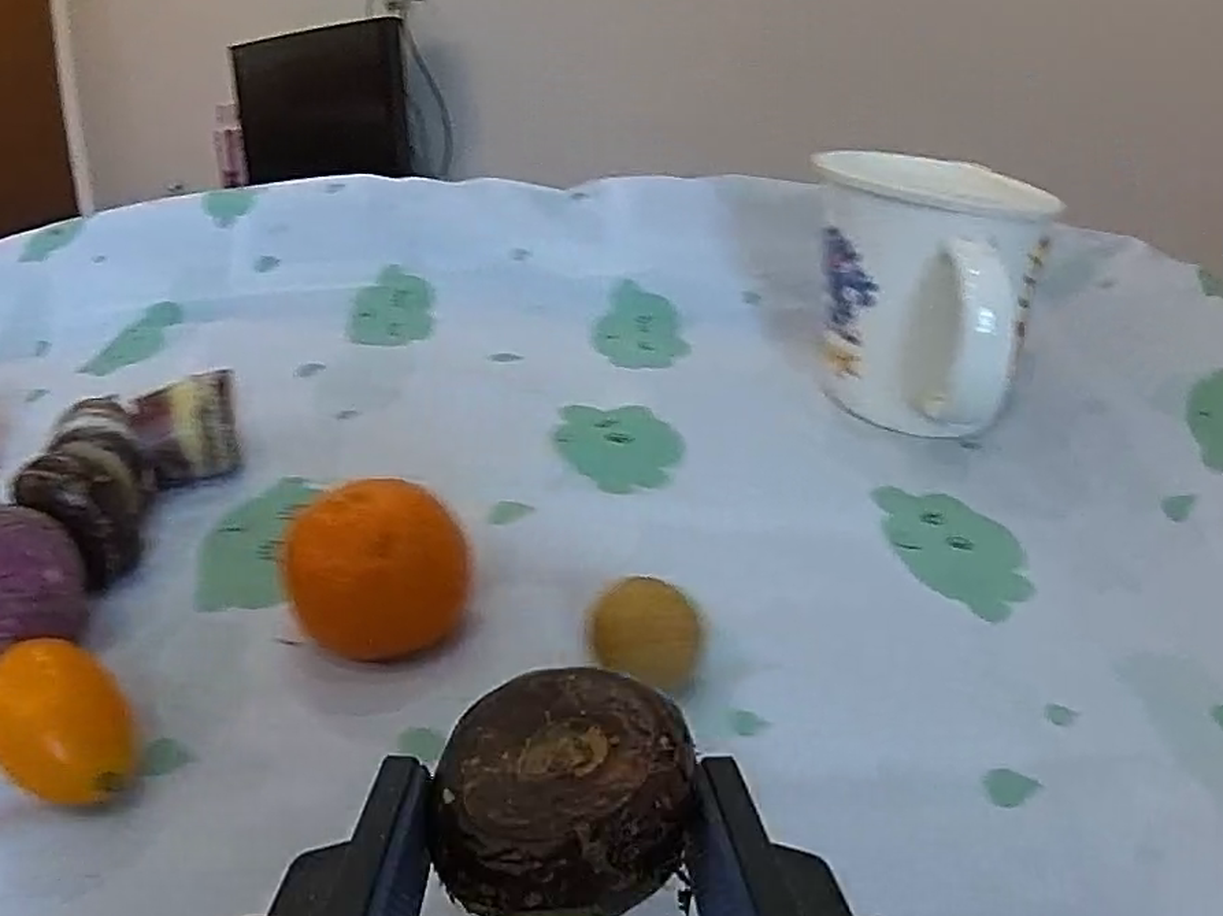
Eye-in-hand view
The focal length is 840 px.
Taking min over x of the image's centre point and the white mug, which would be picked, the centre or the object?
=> The centre
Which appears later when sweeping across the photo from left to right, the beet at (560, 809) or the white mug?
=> The white mug
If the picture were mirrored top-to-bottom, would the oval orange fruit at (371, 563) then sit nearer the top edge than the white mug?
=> Yes
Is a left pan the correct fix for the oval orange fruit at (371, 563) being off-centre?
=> Yes
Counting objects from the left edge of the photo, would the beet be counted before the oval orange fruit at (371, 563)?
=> No
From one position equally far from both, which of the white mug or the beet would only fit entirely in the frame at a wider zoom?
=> The white mug
